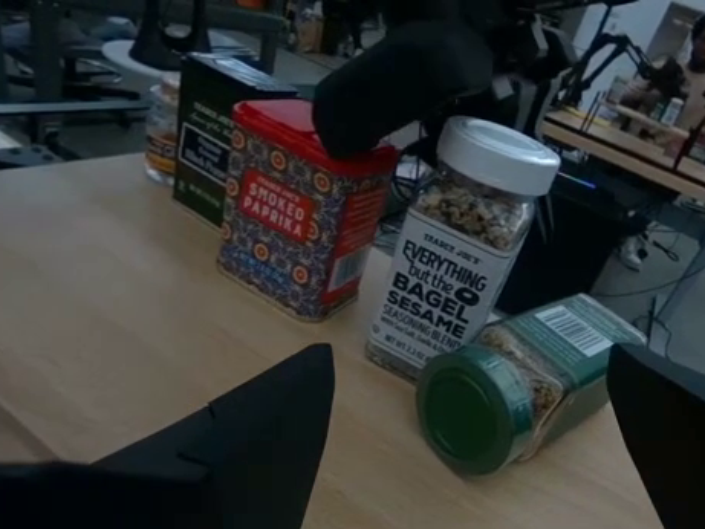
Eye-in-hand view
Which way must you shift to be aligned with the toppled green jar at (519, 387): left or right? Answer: right
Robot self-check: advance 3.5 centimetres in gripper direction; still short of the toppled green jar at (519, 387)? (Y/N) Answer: Y
